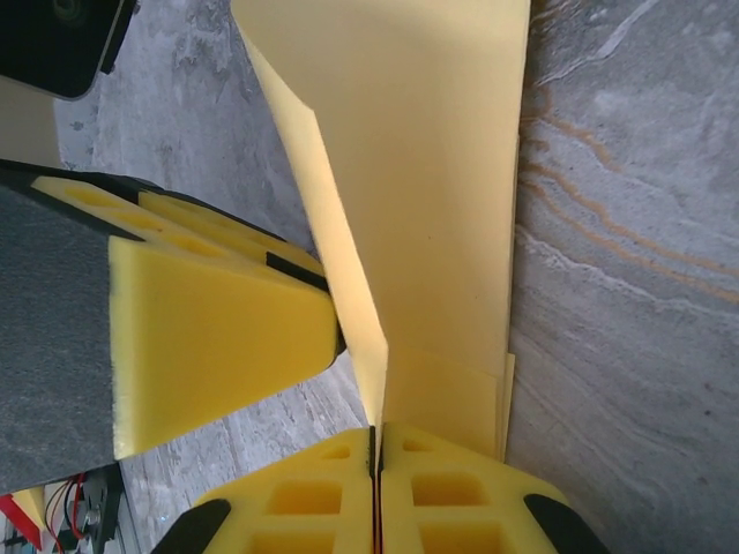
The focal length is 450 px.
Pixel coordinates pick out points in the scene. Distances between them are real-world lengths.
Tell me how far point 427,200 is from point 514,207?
1.9 centimetres

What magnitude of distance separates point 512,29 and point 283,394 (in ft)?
0.390

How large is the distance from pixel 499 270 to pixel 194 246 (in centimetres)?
5.8

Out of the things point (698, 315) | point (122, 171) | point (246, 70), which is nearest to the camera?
point (698, 315)

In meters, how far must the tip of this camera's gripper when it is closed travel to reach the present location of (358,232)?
0.046

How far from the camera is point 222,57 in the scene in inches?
8.27

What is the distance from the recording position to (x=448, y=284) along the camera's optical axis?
0.303 feet

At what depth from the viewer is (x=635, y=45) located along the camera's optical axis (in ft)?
0.226

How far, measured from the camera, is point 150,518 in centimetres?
25.7

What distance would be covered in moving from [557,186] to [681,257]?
0.075 feet

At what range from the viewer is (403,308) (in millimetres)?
97

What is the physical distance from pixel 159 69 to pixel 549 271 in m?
0.316

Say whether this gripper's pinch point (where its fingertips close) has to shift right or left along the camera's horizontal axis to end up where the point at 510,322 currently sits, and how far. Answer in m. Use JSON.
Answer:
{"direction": "right", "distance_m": 0.025}

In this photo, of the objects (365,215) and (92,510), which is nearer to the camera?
(365,215)

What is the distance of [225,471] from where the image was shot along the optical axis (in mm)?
179

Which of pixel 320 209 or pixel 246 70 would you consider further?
pixel 246 70

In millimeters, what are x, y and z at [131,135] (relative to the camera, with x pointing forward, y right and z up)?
(361, -194, 115)

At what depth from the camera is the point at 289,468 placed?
0.238 feet

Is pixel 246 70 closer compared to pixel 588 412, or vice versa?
pixel 588 412

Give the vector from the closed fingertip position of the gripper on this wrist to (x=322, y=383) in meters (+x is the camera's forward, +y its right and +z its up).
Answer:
(0.036, -0.015, 0.005)

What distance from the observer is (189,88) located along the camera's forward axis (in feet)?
0.807

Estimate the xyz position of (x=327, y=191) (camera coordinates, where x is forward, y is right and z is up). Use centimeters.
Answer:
(10.5, -1.0, 2.0)

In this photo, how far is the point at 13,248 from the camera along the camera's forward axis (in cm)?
7.0

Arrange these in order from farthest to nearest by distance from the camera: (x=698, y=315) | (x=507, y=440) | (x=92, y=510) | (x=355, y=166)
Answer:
1. (x=92, y=510)
2. (x=355, y=166)
3. (x=507, y=440)
4. (x=698, y=315)

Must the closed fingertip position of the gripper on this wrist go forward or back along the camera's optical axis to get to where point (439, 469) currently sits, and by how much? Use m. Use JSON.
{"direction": "back", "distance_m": 0.022}

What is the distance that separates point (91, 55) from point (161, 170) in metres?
0.176

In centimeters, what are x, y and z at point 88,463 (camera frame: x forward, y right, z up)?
(7.2, -4.6, -3.0)
